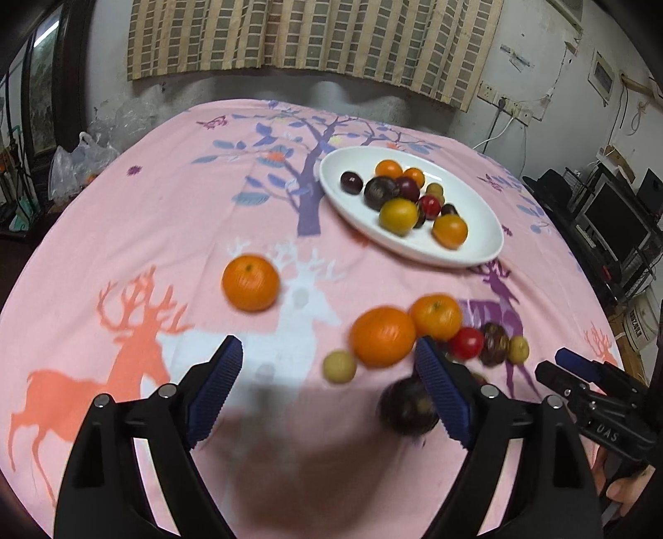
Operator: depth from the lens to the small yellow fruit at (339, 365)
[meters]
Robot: 0.155 m
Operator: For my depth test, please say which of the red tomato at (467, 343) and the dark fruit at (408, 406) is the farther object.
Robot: the red tomato
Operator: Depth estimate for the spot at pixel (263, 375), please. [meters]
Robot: 0.157 m
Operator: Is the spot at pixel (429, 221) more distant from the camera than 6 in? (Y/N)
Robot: Y
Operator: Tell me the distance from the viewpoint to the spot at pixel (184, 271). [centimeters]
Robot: 19.2 cm
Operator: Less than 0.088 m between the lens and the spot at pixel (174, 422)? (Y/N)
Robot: Y
